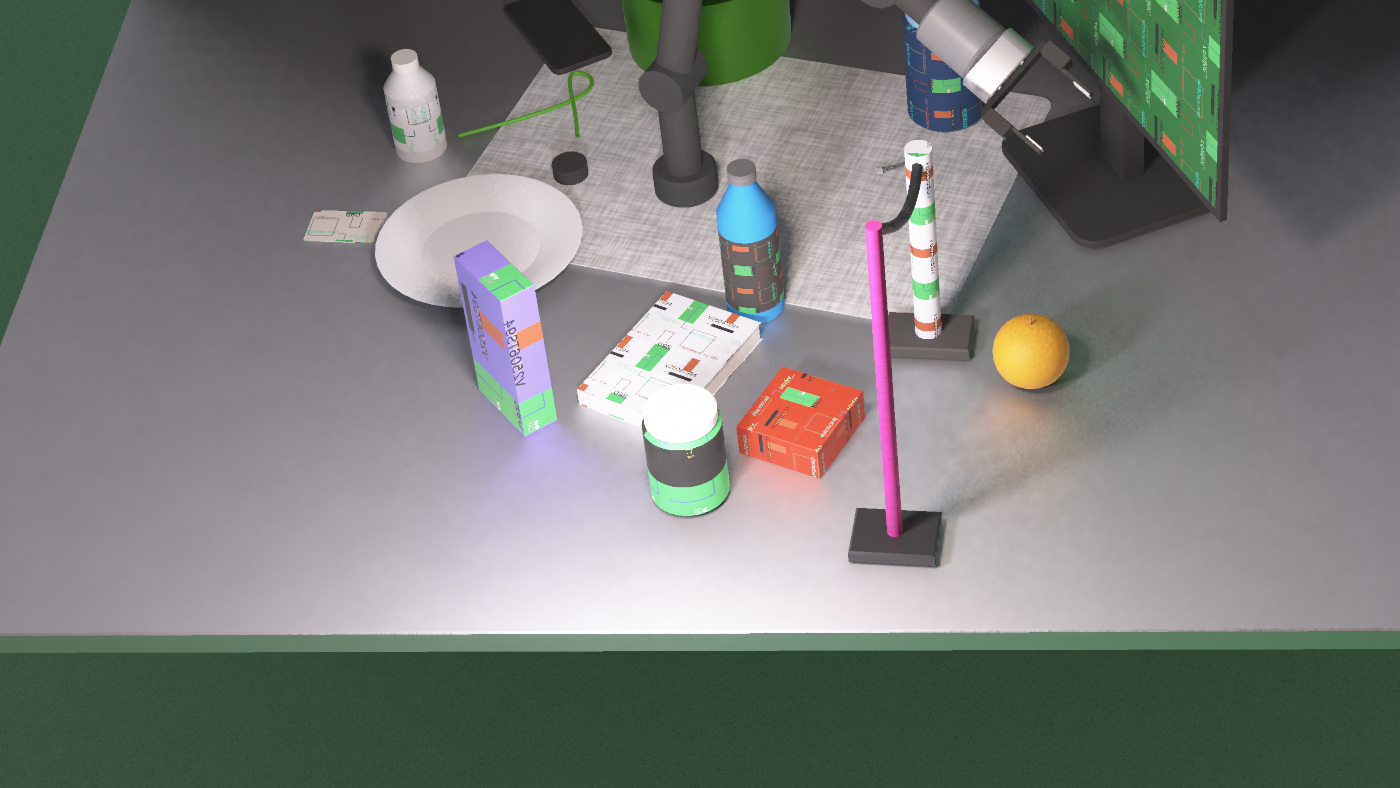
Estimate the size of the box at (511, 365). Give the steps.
True size ≈ 20.7 cm
Edge pixels: (488, 242), (525, 436)
Size in pixels = sqrt((525 - 488)^2 + (436 - 242)^2) = 197 px
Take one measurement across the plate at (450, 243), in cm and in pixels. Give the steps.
True size ≈ 22.8 cm
Edge pixels: (377, 261), (579, 214)
Size in pixels = sqrt((579 - 377)^2 + (261 - 214)^2) = 207 px
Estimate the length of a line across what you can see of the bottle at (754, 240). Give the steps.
True size ≈ 6.1 cm
Edge pixels: (720, 244), (778, 238)
Size in pixels = sqrt((778 - 720)^2 + (244 - 238)^2) = 58 px
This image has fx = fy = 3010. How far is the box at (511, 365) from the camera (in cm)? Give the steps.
Depth = focal length * true size / size in pixels = 3010 * 20.7 / 197 = 316.3 cm
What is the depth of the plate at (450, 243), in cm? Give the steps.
Depth = focal length * true size / size in pixels = 3010 * 22.8 / 207 = 331.5 cm
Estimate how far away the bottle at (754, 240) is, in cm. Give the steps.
Depth = focal length * true size / size in pixels = 3010 * 6.1 / 58 = 316.6 cm
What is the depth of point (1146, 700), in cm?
376.7
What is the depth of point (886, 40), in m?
3.55
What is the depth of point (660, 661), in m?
3.89
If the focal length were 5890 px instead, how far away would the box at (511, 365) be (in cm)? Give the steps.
Depth = focal length * true size / size in pixels = 5890 * 20.7 / 197 = 618.9 cm
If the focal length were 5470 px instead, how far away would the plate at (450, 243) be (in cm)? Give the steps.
Depth = focal length * true size / size in pixels = 5470 * 22.8 / 207 = 602.5 cm
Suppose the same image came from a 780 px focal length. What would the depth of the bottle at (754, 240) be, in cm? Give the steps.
Depth = focal length * true size / size in pixels = 780 * 6.1 / 58 = 82.0 cm
